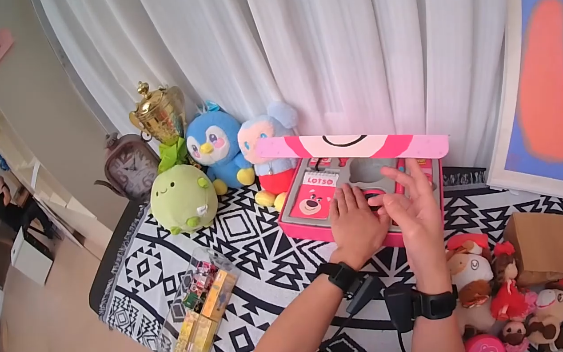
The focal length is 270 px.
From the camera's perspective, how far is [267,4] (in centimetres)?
39.3

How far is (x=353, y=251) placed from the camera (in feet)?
1.287

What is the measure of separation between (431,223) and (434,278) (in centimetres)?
6.9

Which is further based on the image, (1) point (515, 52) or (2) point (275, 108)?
(2) point (275, 108)

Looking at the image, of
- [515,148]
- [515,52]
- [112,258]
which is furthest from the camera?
[112,258]

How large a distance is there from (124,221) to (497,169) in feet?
3.572

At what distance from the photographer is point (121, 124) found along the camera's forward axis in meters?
0.790

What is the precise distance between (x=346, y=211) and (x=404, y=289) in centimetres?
20.1

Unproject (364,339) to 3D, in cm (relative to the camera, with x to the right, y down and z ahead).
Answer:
(13.0, 28.2, 39.2)

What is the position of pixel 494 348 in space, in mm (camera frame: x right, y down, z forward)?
(294, 258, 244)

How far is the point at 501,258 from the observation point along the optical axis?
0.296 m

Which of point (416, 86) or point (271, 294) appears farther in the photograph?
point (271, 294)

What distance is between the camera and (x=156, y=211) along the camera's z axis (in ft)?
2.061

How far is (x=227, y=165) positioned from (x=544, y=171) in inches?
28.95

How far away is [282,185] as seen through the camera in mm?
615

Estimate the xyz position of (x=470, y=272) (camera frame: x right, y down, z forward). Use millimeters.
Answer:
(278, 149, 318)

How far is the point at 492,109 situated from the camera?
0.396 m

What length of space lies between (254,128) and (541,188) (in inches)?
25.62

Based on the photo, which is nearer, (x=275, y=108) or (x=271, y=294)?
(x=271, y=294)

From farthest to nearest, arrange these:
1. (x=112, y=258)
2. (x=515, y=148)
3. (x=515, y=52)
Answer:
(x=112, y=258), (x=515, y=148), (x=515, y=52)

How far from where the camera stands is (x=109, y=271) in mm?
726

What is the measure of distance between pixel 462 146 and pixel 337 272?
38.0 cm

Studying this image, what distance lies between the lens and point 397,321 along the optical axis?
0.300m
